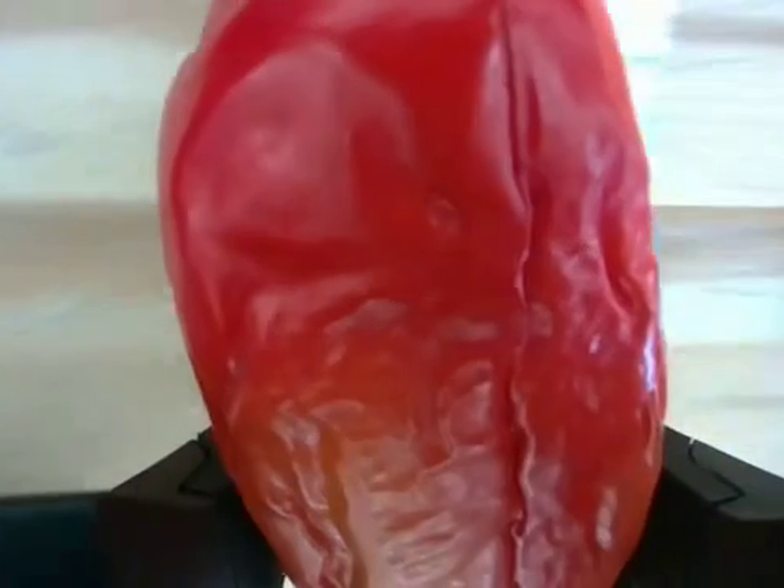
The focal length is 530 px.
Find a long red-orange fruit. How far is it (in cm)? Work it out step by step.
Location: (412, 294)
Edges: (173, 294), (657, 294)
Size in the image = 657 - 173 = 484 px
Actual size ≈ 5.9 cm
Depth = focal length · actual size / size in the image = 530 · 5.9 / 484 = 6.5 cm
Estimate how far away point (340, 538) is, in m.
0.06
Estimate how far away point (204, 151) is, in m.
0.06
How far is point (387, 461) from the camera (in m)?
0.06
